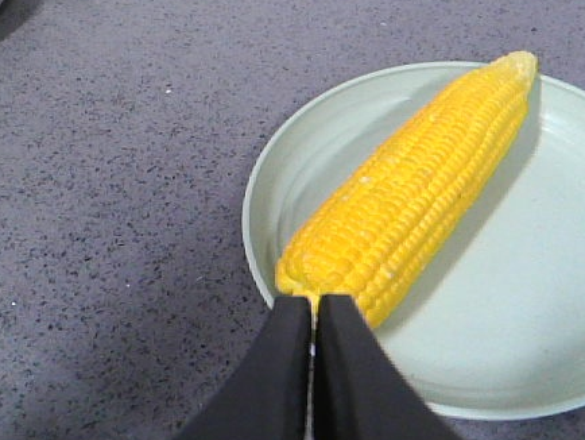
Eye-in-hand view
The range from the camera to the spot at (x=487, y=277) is 27.6 cm.
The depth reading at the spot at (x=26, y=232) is 32.2 cm.
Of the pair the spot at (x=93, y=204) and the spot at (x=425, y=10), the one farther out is the spot at (x=425, y=10).
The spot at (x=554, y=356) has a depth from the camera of 24.8 cm.
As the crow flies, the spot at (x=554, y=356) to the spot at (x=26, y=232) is 23.8 cm.
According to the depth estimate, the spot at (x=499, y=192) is 30.2 cm from the camera.
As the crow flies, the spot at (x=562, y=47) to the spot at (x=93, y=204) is 26.7 cm.
